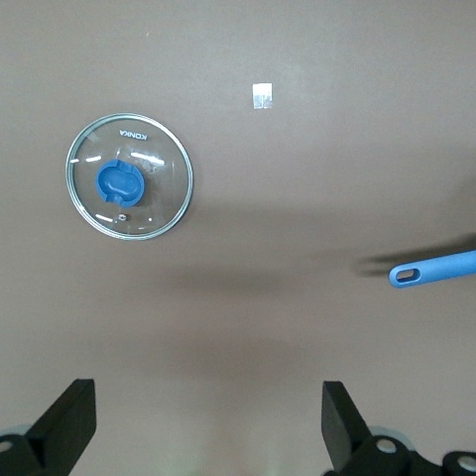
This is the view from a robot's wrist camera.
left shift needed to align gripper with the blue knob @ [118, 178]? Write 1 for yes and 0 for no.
1
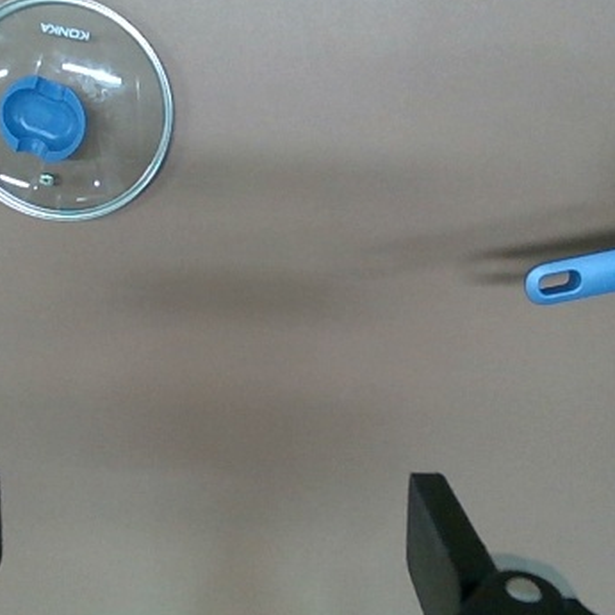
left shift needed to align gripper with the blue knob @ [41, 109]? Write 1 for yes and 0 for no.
1
